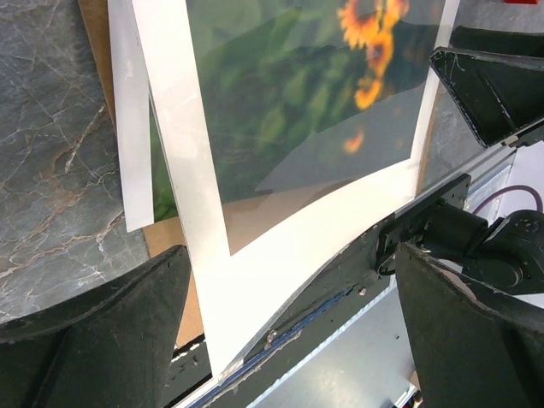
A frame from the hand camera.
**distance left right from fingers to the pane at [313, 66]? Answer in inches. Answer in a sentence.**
Centering the tool tip on the pane at [313, 66] calls for a sideways translation of 0.6 in right.

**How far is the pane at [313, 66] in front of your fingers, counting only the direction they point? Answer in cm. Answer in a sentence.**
Along the gripper's pointing direction, the pane at [313, 66] lies ahead of the fingertips by 13.9 cm.

